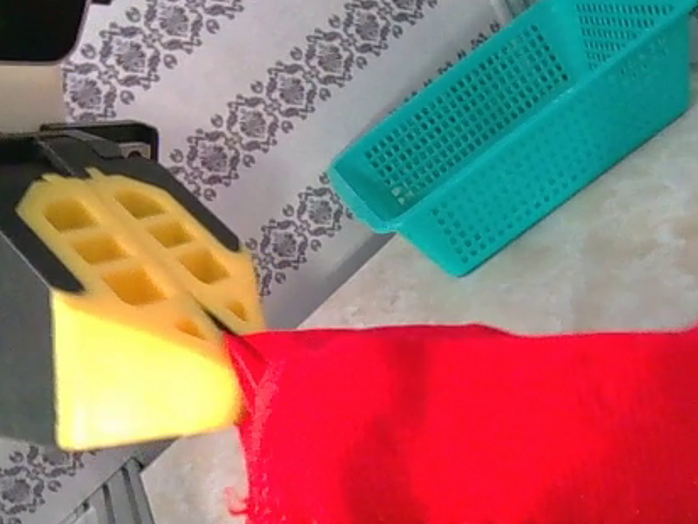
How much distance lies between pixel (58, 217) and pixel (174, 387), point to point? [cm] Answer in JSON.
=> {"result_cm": 4.6}
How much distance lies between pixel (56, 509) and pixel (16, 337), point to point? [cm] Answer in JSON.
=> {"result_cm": 73.3}
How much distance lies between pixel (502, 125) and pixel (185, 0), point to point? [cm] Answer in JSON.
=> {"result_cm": 39.5}
